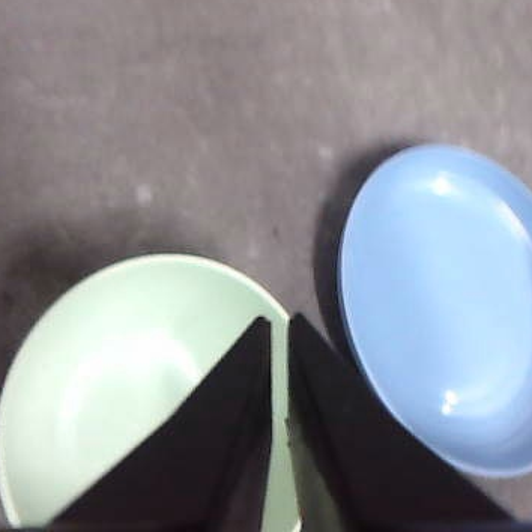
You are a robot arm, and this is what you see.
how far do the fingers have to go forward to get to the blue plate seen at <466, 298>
Approx. 27.6 centimetres.

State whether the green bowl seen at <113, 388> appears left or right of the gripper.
Left.

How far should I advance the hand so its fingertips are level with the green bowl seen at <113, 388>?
The green bowl seen at <113, 388> is 16.1 centimetres ahead.

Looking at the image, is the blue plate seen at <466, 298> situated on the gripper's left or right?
From what I can see, right.

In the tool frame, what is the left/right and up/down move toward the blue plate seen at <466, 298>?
To center the blue plate seen at <466, 298> on the tool axis, the gripper moves 11.7 centimetres to the right and 15.7 centimetres down.

